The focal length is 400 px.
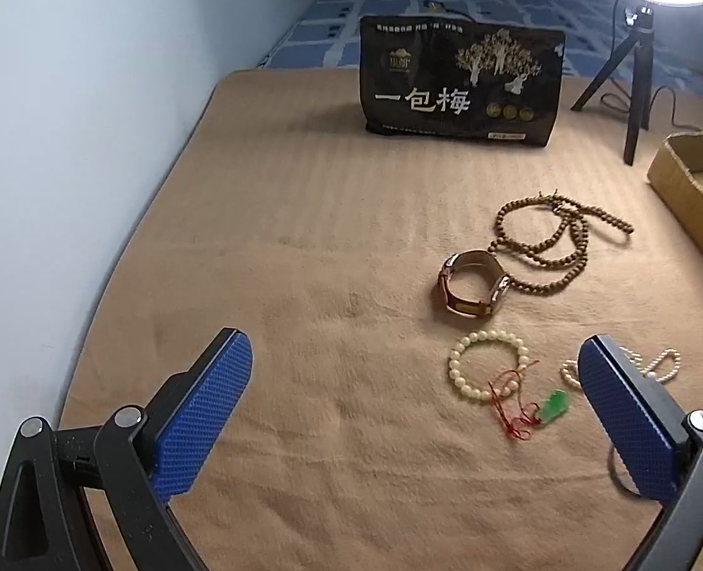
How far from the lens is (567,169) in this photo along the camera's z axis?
390mm

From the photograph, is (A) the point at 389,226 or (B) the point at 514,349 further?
(A) the point at 389,226

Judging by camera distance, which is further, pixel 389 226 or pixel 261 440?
pixel 389 226

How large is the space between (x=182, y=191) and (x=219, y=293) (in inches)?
6.34

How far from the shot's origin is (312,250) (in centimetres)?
36.1

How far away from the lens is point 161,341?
1.052 ft

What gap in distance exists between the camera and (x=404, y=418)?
0.883 feet

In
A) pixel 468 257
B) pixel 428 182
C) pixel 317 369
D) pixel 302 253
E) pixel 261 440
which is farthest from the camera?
pixel 428 182

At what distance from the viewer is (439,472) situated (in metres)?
0.244

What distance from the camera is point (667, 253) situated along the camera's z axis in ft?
1.005

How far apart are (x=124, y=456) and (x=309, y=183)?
0.376m

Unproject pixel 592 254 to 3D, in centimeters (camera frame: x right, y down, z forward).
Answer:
(22.5, -2.3, 32.1)

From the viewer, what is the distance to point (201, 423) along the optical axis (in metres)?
0.089

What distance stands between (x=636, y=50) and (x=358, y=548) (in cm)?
57.0

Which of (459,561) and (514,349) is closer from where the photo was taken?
(459,561)

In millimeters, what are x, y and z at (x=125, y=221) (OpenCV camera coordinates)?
(-264, -62, 401)

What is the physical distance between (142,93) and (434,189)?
0.364 meters

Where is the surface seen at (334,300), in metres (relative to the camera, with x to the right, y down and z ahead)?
(-0.014, 0.013, 0.329)

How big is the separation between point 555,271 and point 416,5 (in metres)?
0.834

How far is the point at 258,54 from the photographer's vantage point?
0.674 m

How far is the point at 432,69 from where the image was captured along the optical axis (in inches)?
15.15

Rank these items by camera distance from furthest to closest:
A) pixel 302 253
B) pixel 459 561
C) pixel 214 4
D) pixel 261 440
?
pixel 214 4
pixel 302 253
pixel 261 440
pixel 459 561

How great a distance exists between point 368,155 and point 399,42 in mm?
135
